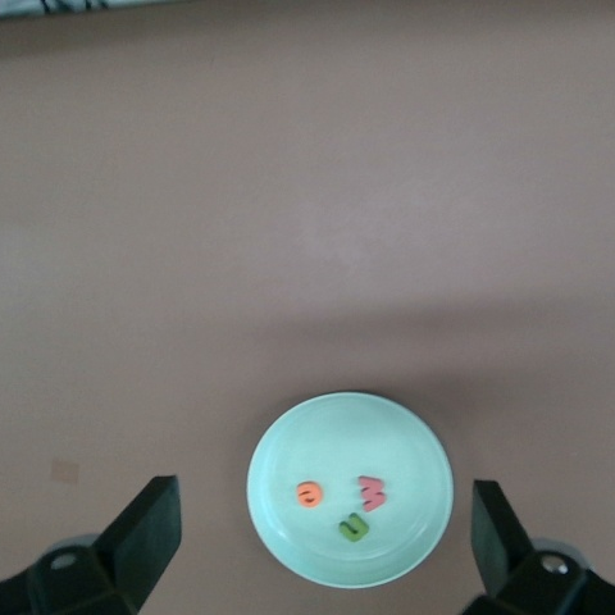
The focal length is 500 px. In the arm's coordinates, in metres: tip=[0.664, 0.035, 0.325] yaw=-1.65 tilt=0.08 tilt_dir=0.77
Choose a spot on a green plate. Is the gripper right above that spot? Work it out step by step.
Green plate: at (336, 437)
Where the gripper would land: (369, 349)
Offset right in the image ~ -0.034 m
Offset up in the image ~ -0.088 m
Image right, in the arm's axes = (cos(yaw), sin(yaw)) = (cos(-1.65), sin(-1.65)) = (-0.079, -0.997)
Image up, in the arm's axes = (-sin(yaw), cos(yaw)) = (0.997, -0.079)
Move = offset right * image right + offset up * image up = -0.034 * (-0.079, -0.997) + (-0.088) * (0.997, -0.079) = (-0.085, 0.041) m
Goal = tip + move = (0.664, 0.035) + (-0.085, 0.041) = (0.579, 0.076) m
Length of the move = sqrt((-0.085)**2 + 0.041**2) = 0.094 m
Lined up (within 0.02 m)? 0.094 >= 0.02, so no
